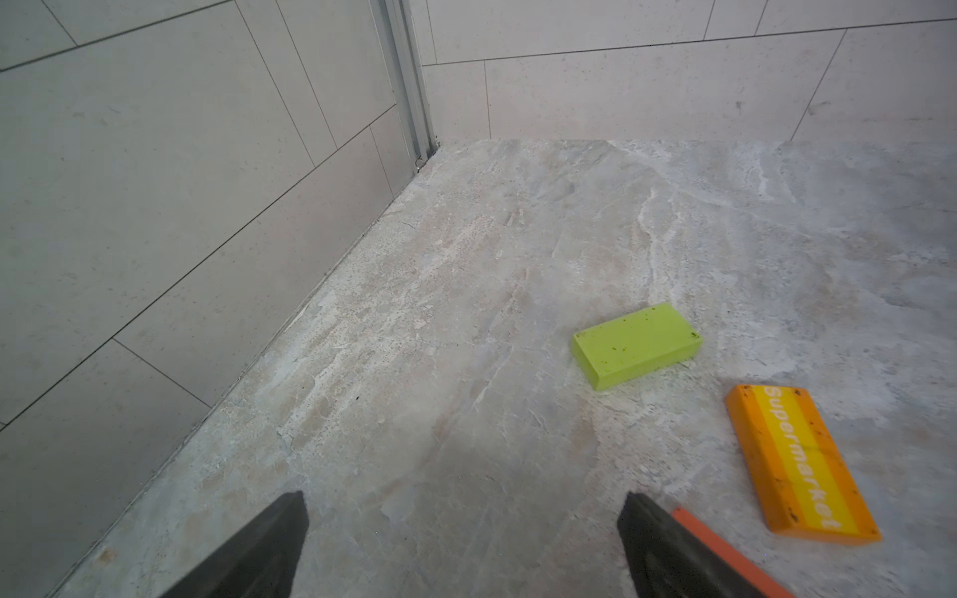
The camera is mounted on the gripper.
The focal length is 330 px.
Gripper needs to go left or right to reach the lime green block at (649, 339)?
Options: right | left
right
If the gripper moves 24 cm in the direction it points, is it still short of the lime green block at (649, 339), or not?
Options: Yes | No
No
